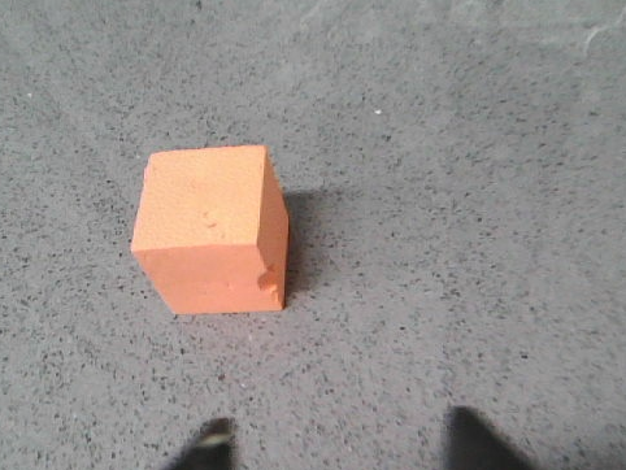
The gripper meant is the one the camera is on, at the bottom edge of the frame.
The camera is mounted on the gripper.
the orange cube left/right of gripper: left
fingertips to the orange cube along approach axis: 185 millimeters
